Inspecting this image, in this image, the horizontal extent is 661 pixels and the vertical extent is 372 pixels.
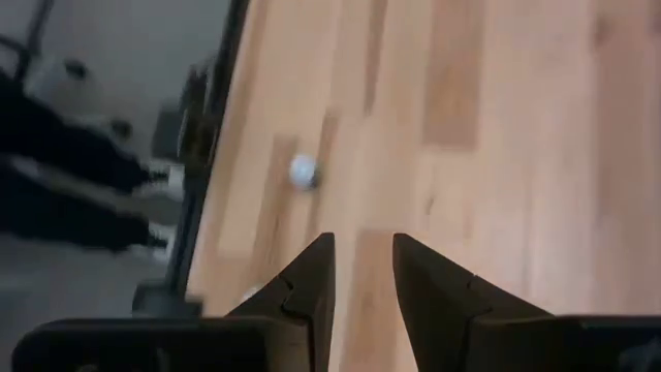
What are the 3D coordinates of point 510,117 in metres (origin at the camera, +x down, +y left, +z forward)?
(-0.061, -0.152, 0.283)

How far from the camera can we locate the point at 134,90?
1403 millimetres

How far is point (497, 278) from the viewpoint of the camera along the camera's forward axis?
25.7 centimetres

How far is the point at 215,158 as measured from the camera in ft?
1.040

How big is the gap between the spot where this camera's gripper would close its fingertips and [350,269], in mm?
173

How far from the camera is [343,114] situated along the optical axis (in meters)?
0.307

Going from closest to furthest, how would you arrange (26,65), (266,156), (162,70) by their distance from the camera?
(266,156), (162,70), (26,65)

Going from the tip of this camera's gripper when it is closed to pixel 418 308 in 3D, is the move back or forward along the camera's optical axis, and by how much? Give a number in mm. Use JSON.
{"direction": "back", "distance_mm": 27}

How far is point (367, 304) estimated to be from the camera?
267mm

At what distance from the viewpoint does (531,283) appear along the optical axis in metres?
0.252

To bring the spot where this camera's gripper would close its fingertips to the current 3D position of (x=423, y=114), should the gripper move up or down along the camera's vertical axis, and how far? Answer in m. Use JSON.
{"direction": "up", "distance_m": 0.084}

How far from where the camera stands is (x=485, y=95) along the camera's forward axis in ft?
0.953

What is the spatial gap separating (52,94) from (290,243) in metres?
1.729

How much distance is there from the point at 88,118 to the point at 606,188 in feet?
5.393

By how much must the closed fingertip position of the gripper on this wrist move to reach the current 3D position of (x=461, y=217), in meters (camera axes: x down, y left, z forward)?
(0.005, -0.095, 0.162)

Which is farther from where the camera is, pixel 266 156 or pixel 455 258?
pixel 266 156

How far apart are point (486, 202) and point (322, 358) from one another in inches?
9.21

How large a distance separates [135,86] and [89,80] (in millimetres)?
236

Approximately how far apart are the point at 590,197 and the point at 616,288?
0.068 metres

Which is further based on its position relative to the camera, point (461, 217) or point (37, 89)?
point (37, 89)

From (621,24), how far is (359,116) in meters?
0.237

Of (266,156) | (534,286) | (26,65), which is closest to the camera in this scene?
(534,286)

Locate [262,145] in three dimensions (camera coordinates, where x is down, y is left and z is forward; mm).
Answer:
(-40, 64, 313)

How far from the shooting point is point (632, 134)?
0.265 meters

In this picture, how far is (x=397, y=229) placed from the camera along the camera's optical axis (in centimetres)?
27.7

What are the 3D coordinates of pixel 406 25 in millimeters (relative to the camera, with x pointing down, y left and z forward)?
(-156, -71, 318)

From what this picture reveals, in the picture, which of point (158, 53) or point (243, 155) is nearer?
point (243, 155)
